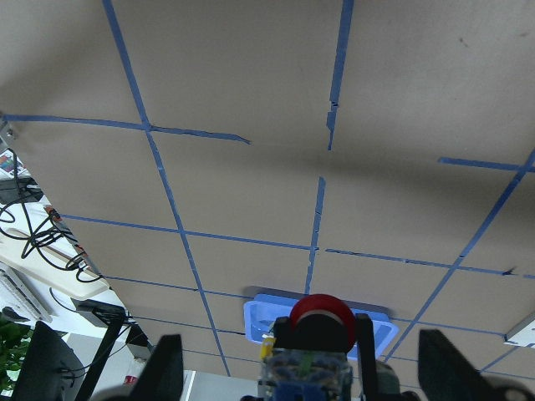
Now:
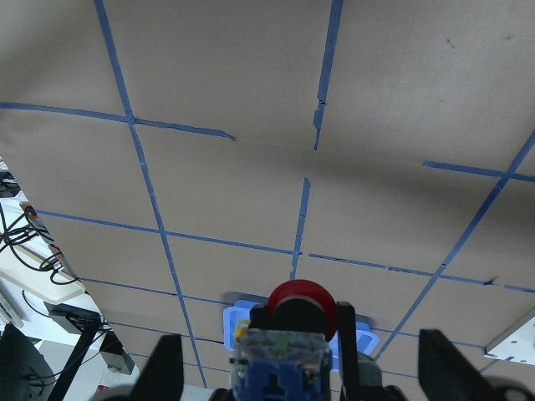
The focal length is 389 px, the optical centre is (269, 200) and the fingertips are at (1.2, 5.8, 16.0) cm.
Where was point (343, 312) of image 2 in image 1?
[362, 324]
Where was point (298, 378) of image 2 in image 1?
[322, 399]
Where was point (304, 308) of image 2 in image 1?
[325, 323]
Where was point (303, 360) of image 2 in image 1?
[326, 381]
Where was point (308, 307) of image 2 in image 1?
[328, 321]
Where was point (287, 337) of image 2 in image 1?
[310, 356]
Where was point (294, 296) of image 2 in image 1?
[314, 312]
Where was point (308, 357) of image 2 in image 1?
[330, 379]
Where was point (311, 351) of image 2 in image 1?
[333, 371]
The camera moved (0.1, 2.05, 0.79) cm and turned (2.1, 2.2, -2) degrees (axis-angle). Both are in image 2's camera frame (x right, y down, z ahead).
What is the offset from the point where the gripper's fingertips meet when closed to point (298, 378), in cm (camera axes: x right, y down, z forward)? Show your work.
Match in image 1: (322, 399)
Lens distortion: small
Without the rotation = (322, 399) rotated by (-2.1, -2.2, 2) degrees = (300, 418)
Disparity in y = 418 - 378 = 40 px
Pixels from centre = 418 - 200 = 218 px
Depth = (focal length * move down - pixels from centre * move ahead) / disparity = (389 * 2.05 - 218 * 0.79) / 40 = (797.45 - 172.22) / 40 = 625.23 / 40 = 15.6 cm
Right of the camera = (x - centre x) * depth / focal length = (298 - 269) * 15.6 / 389 = 1.2 cm
Down from the camera = (y - centre y) * depth / focal length = (378 - 200) * 15.6 / 389 = 7.1 cm
Offset = (right, down, depth) - fingertips = (1.2, 7.1, 15.6) - (1.2, 5.8, 16.0) = (0.0, 1.3, -0.4) cm
Between the fingers? maybe
